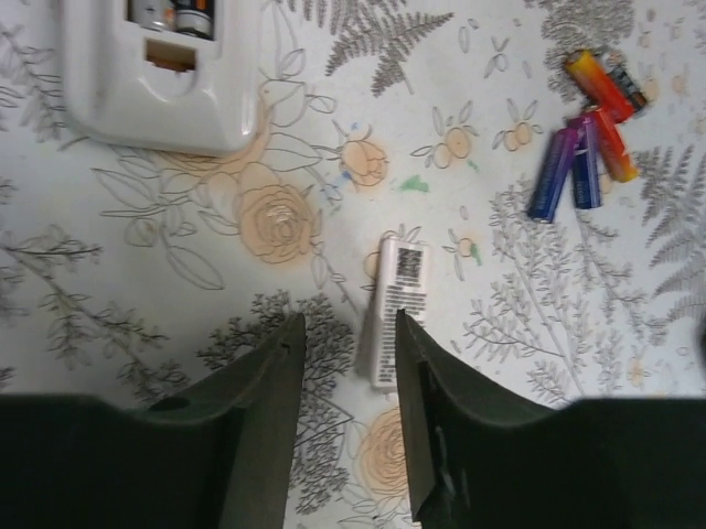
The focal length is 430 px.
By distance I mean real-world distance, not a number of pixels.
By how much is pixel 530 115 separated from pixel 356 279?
0.360 ft

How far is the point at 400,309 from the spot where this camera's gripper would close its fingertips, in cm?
3.0

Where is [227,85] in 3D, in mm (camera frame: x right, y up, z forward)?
(-34, 50, 116)

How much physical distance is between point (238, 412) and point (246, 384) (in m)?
0.018

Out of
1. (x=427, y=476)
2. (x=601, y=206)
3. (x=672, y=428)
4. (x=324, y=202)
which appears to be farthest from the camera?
(x=601, y=206)

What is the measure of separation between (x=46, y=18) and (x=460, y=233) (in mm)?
152

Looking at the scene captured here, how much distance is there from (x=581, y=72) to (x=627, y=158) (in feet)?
0.158

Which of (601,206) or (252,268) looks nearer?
(252,268)

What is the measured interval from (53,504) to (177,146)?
0.103 metres

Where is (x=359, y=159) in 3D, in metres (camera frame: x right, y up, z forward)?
(0.002, 0.040, 0.158)

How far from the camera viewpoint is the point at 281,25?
141mm

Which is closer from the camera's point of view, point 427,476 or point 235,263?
point 427,476

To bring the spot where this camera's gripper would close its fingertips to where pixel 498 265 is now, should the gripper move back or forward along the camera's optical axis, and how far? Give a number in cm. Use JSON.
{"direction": "forward", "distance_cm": 4.2}

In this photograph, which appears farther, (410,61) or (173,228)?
(410,61)

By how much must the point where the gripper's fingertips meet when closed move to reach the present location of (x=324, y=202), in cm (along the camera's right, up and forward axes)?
(-0.9, 4.3, 0.5)

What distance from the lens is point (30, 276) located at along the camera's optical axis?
119mm

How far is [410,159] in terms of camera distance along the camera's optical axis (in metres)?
0.167

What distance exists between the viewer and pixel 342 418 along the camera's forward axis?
0.165 meters

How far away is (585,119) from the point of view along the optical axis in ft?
0.639

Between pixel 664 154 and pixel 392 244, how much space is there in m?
0.180

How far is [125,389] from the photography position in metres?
0.132

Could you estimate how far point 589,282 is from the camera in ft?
0.720

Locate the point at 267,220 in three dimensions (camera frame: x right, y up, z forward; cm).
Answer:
(-2.9, 1.6, 14.6)

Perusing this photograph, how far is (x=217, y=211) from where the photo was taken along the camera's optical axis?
138mm

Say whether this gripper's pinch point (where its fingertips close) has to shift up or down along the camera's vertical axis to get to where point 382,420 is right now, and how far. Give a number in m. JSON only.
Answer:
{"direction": "down", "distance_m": 0.041}

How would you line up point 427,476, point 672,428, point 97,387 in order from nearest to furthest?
1. point 672,428
2. point 427,476
3. point 97,387

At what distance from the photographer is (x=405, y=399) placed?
0.392 ft
